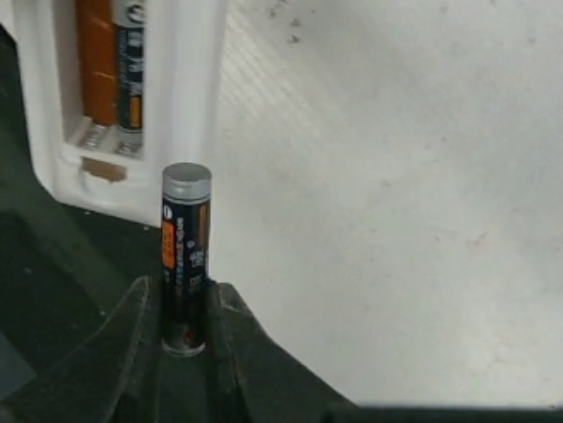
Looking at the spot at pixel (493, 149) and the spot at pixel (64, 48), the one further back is the spot at pixel (493, 149).
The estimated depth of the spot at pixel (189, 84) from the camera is 147 millimetres.
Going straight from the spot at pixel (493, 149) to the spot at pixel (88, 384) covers 274 millimetres.
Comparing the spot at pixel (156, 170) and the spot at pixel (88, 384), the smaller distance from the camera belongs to the spot at pixel (88, 384).
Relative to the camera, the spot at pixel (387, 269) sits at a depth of 352 millimetres.
